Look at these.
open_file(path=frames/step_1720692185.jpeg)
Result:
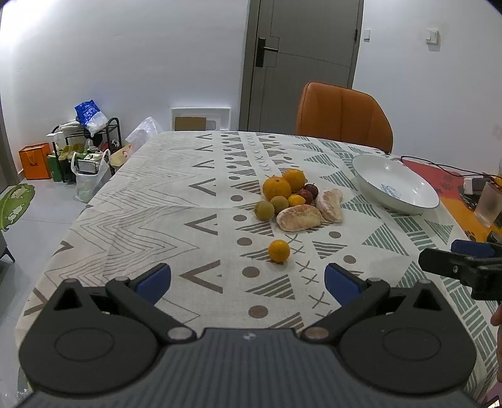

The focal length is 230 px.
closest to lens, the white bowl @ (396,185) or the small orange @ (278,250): the small orange
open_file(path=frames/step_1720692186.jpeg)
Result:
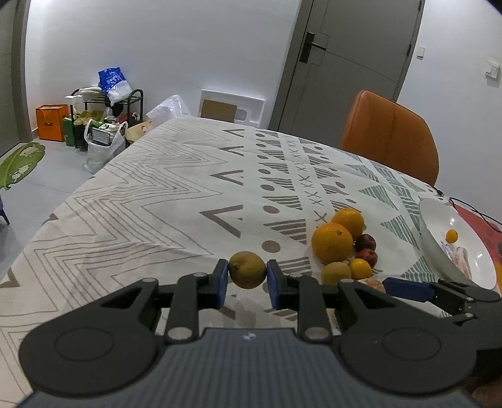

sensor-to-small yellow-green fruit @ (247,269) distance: 5.4 in
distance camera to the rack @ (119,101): 54.5 in
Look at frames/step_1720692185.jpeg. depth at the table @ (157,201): 12.9 in
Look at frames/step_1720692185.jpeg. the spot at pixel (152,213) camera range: 12.0 in
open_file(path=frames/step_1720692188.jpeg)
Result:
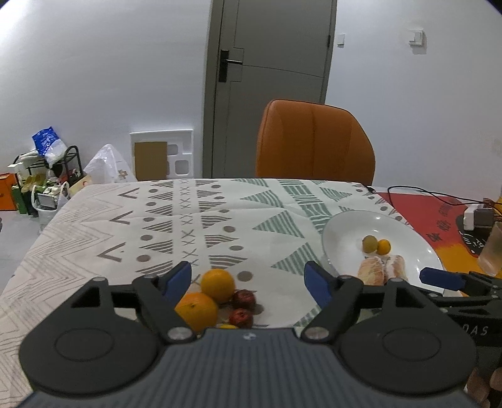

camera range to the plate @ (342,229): 13.5 in
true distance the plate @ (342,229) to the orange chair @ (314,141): 20.3 in
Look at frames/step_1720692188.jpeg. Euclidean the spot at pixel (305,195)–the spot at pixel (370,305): 15.5 in
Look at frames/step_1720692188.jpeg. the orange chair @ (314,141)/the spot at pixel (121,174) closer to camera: the orange chair @ (314,141)
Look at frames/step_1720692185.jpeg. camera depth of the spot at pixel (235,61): 57.6 in
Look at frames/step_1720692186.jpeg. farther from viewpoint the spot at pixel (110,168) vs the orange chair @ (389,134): the orange chair @ (389,134)
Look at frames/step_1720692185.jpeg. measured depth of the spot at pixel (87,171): 54.9 in
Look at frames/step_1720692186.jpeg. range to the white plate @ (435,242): 9.2 in
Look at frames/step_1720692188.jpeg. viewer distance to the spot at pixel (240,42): 49.8 in
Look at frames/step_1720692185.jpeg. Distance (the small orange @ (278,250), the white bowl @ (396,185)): 14.3 in
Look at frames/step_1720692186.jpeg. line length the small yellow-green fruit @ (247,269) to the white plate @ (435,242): 10.4 in
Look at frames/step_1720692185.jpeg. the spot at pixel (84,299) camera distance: 2.5 in
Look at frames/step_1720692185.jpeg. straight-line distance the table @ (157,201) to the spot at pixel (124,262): 4.8 in
